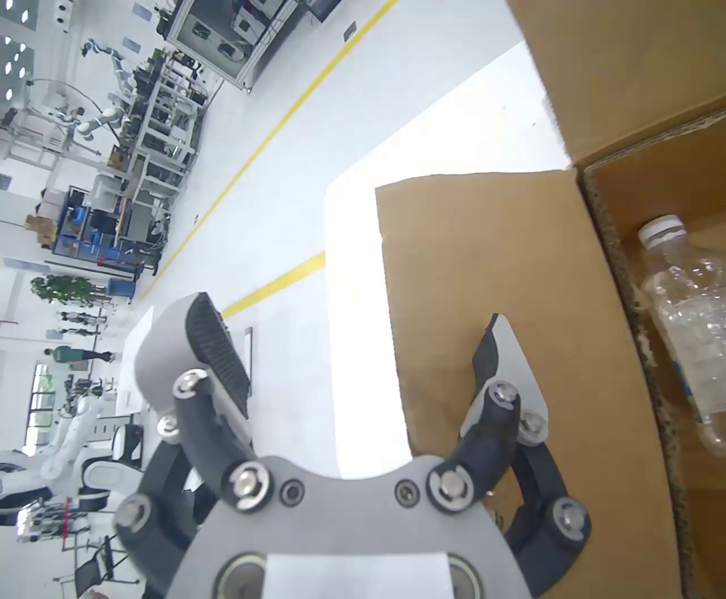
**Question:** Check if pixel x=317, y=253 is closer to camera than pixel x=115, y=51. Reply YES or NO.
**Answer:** YES

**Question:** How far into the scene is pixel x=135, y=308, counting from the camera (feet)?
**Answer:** around 15.5 feet

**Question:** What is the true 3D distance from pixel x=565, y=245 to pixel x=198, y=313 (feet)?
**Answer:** around 0.6 feet

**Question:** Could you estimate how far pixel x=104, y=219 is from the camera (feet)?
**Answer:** around 13.8 feet

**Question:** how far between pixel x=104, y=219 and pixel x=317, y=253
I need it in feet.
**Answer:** around 15.7 feet

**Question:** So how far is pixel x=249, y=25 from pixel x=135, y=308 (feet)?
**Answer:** around 15.3 feet

